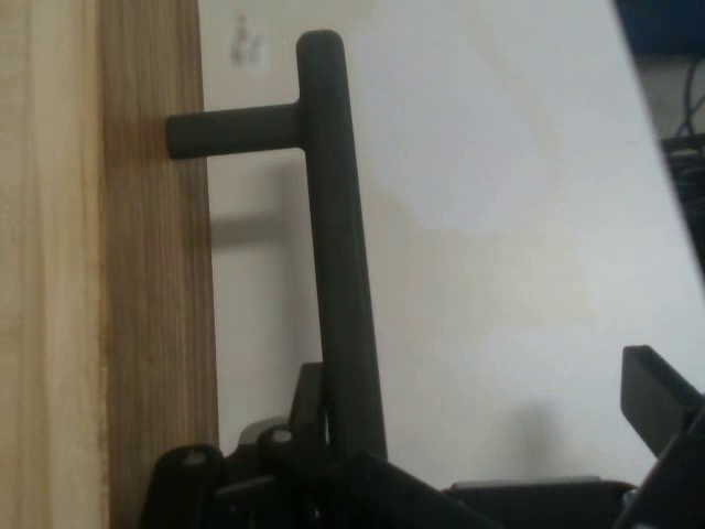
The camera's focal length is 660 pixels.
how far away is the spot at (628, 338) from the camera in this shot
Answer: It's roughly 25.0 cm from the lens.
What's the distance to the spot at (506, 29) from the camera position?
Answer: 28.0 cm.
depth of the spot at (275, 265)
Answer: Somewhere near 26.0 cm.
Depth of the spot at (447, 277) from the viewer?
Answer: Roughly 25.6 cm.
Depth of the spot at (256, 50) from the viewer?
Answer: Looks like 28.1 cm.
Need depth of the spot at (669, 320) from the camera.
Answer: It's 25.1 cm away.
